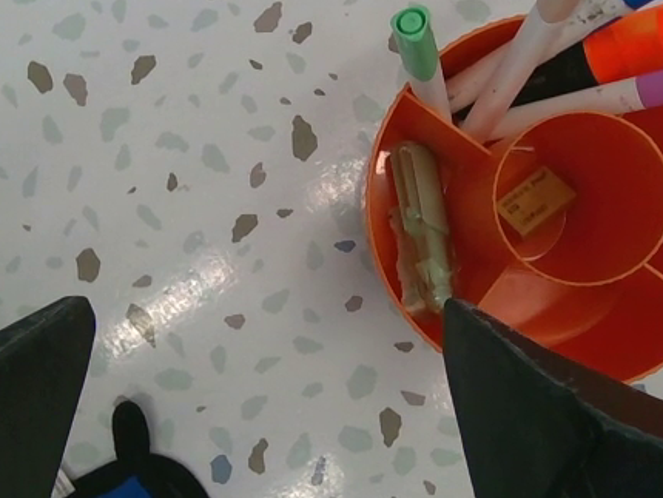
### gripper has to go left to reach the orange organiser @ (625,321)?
no

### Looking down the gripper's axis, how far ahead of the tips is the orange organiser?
Estimated 57 millimeters.

